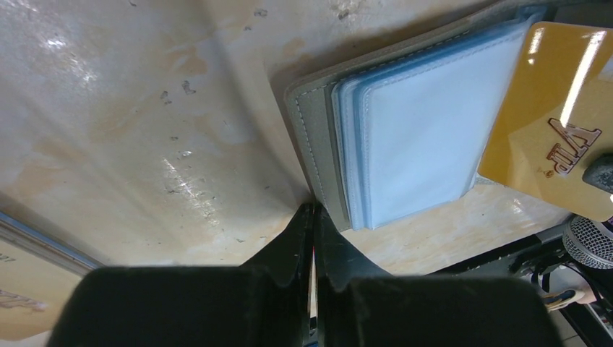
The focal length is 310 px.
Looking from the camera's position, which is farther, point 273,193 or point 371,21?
point 273,193

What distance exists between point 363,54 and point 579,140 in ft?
0.284

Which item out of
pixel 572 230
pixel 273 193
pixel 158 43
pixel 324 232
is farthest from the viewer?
pixel 572 230

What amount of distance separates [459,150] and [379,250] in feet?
0.366

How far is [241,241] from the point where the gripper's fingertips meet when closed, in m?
0.038

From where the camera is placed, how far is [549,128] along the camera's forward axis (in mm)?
115

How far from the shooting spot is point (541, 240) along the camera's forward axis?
0.327 meters

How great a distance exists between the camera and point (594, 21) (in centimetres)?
9.1

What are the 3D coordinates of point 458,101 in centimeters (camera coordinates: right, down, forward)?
(5.0, -2.4, 10.5)

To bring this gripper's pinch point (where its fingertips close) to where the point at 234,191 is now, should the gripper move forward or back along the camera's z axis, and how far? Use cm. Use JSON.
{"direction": "back", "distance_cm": 2.4}

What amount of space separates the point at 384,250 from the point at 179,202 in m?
0.150

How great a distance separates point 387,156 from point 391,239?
109 millimetres

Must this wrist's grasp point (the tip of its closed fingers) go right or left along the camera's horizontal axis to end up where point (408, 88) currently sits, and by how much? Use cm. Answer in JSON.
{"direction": "right", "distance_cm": 2.9}

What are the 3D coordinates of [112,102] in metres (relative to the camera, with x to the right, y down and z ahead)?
(-0.053, -0.019, 0.083)

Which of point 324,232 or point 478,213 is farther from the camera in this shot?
point 478,213

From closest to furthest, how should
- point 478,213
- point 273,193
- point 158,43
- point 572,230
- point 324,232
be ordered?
point 158,43 < point 324,232 < point 273,193 < point 478,213 < point 572,230

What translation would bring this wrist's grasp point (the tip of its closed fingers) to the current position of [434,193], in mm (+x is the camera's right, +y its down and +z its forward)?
(59, -10, 1)

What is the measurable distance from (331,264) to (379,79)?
0.173ft

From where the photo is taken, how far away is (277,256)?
84 mm

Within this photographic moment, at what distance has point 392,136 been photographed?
0.108 metres

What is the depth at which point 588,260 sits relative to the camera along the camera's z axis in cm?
27.8

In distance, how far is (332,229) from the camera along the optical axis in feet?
0.357

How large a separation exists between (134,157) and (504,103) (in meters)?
0.131

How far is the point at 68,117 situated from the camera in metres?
0.082

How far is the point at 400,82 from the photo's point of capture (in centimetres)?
9.1

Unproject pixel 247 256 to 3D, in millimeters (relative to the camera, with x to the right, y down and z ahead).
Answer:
(-35, 45, 169)

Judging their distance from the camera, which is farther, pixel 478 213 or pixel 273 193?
pixel 478 213
